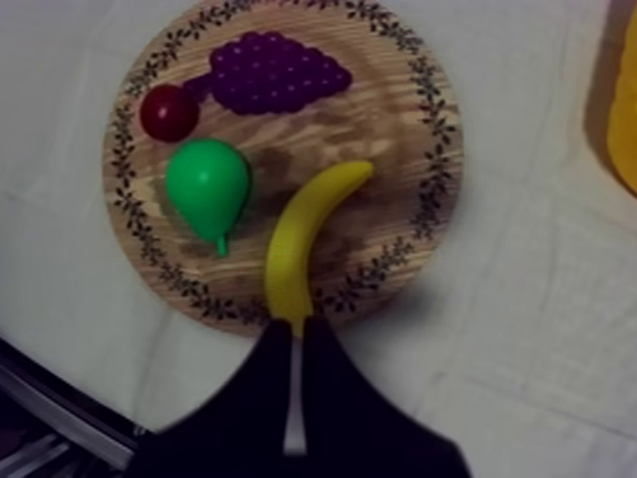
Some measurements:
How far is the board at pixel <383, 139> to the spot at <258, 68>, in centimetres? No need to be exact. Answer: 11
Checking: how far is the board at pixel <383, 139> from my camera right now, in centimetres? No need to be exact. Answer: 39
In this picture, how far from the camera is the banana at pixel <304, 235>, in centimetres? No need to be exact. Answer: 36
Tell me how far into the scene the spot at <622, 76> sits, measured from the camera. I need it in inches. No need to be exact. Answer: 13
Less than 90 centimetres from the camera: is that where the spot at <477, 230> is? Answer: yes
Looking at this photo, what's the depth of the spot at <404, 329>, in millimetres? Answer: 386
